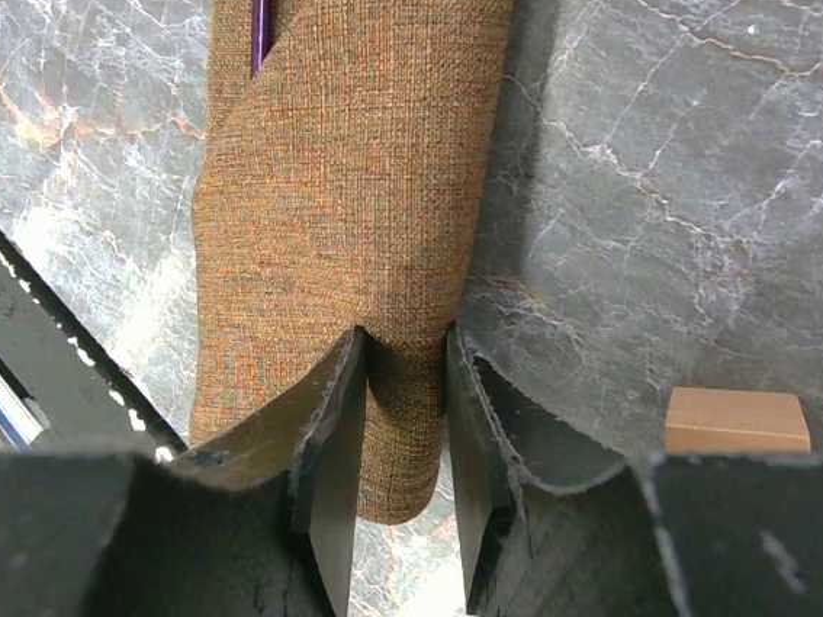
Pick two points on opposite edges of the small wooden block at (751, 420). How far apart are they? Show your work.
Physical size ≈ 2.6 cm
Edge pixels: (665, 420), (804, 420)
Size in pixels = 804 - 665 = 139 px
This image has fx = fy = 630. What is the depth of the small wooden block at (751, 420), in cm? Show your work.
Distance from the camera = focal length * physical size / size in pixels = 630 * 2.6 / 139 = 11.8 cm
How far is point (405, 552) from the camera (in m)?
0.185
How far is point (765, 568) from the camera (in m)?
0.031
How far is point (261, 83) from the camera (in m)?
0.141
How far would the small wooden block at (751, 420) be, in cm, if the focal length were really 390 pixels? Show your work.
Distance from the camera = focal length * physical size / size in pixels = 390 * 2.6 / 139 = 7.3 cm
